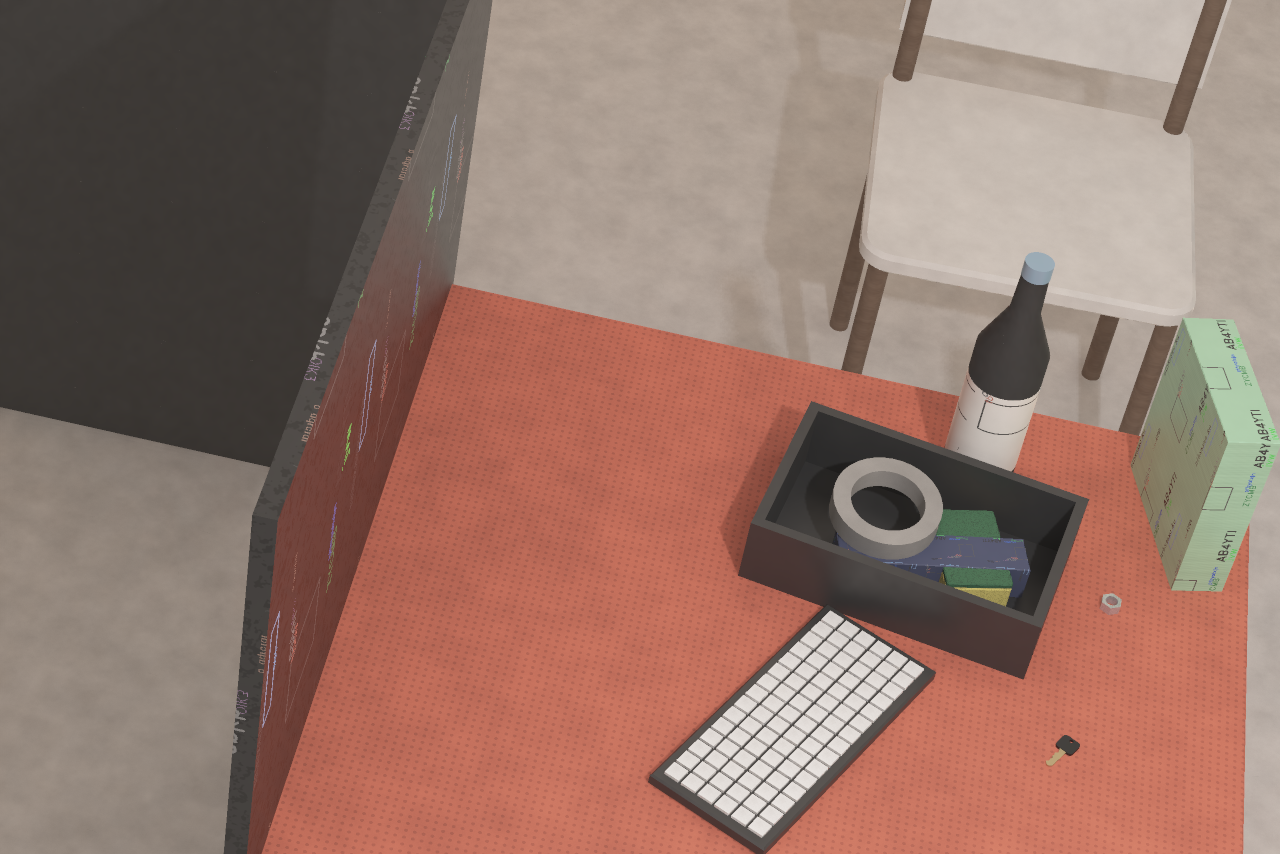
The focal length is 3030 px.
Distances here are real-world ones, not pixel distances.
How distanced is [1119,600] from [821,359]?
1401 millimetres

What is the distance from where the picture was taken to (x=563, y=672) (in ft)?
9.48

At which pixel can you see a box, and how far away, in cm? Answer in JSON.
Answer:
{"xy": [1204, 454], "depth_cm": 301.4}

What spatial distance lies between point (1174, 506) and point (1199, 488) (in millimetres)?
71

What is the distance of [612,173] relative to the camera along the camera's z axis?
466.2 centimetres

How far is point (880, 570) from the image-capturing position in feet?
9.67

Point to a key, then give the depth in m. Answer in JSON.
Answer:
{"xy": [1063, 749], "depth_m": 2.909}

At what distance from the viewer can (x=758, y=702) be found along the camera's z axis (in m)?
2.88

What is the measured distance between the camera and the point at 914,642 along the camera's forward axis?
9.803 feet

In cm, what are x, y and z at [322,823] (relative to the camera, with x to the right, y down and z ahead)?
(-28.5, 35.5, 271.5)

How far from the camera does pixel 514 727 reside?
283.1 cm

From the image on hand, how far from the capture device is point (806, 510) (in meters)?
3.10

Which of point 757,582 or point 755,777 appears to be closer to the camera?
point 755,777

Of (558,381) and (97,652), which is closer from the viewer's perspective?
(558,381)

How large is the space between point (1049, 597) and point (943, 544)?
0.13 meters

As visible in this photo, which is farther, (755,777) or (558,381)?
(558,381)

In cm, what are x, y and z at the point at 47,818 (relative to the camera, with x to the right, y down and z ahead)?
(-70.5, 46.6, 360.0)

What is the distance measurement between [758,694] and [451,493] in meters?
0.39

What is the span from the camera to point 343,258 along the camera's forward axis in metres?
3.82
